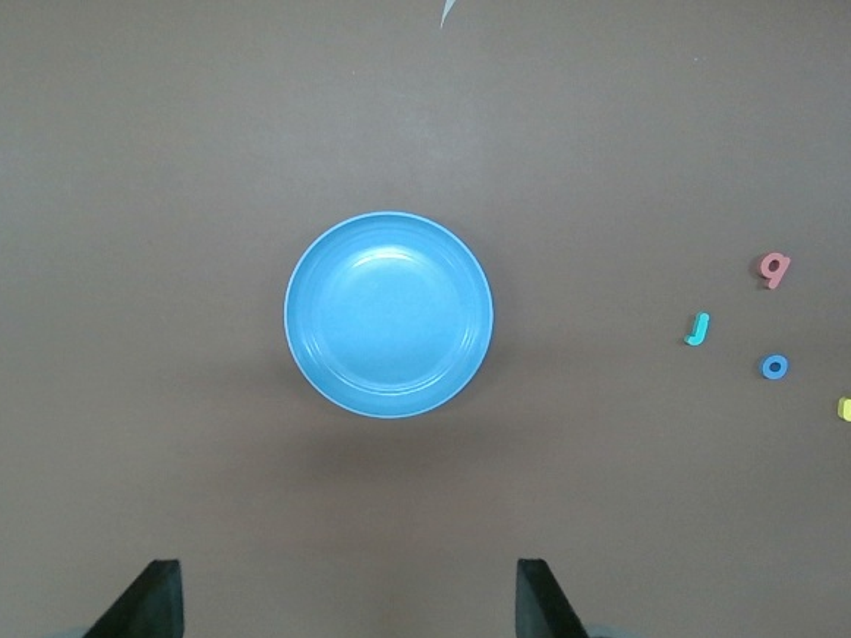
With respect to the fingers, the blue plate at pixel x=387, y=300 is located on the right.
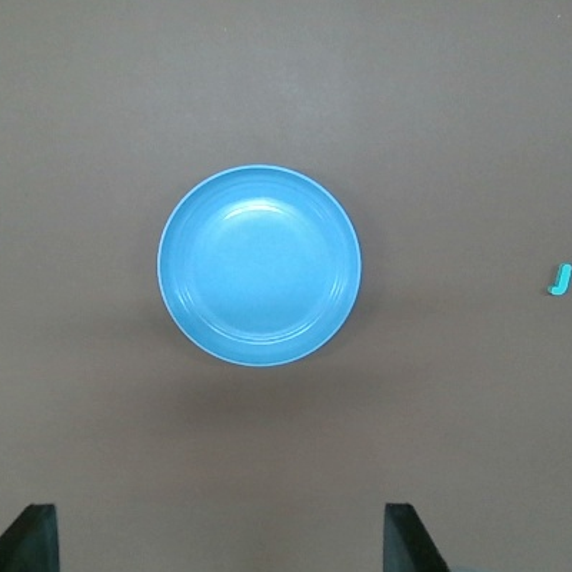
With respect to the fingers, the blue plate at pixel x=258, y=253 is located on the right.
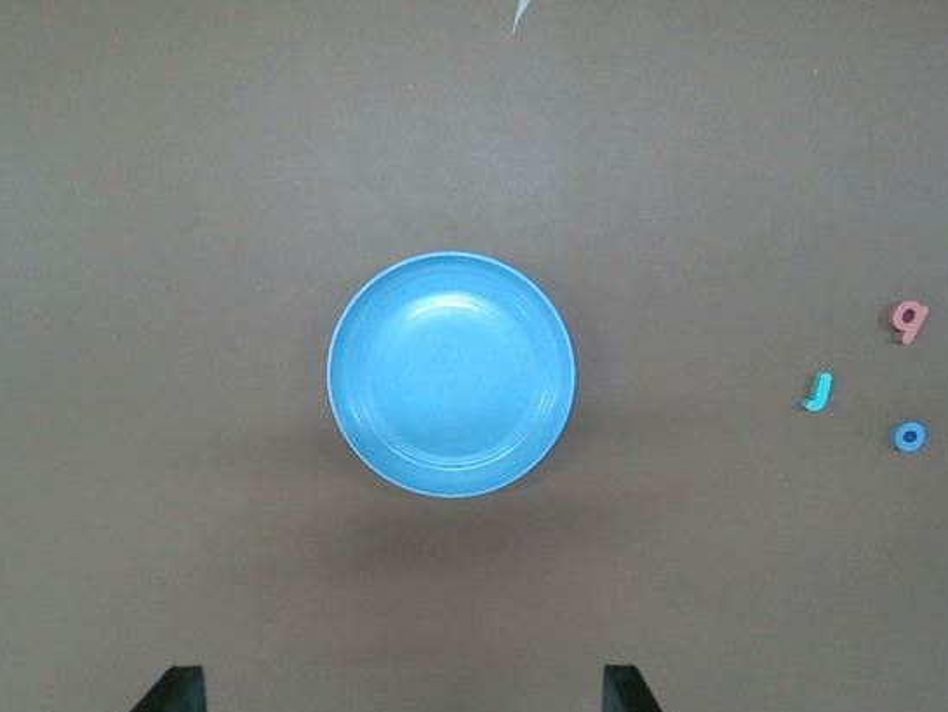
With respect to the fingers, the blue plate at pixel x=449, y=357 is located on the right.
